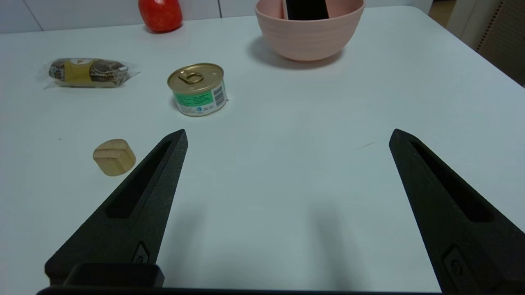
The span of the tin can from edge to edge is 6 centimeters.
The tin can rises 4 centimeters from the table.
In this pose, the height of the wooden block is 2 centimeters.
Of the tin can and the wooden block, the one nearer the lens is the wooden block.
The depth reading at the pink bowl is 34 centimeters.
